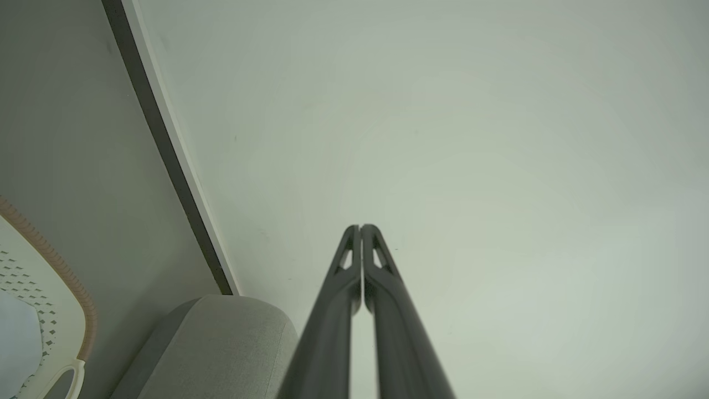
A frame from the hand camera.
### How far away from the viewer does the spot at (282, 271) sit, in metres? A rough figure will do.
Around 0.90 m.

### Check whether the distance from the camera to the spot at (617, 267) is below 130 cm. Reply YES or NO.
YES.

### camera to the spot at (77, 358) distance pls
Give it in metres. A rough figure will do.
Around 0.33 m.

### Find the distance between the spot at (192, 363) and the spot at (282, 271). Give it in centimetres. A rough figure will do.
Around 39 cm.

